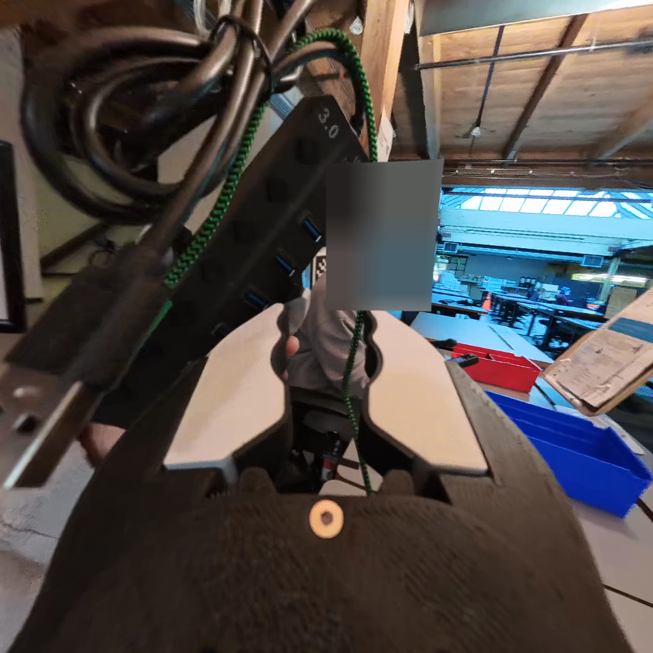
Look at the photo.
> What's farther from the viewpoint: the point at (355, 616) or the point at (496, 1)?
point at (496, 1)
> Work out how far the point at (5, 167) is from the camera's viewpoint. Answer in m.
0.442
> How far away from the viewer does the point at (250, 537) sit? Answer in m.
0.048
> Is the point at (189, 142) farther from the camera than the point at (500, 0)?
yes
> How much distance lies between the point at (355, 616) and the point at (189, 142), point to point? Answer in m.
4.551
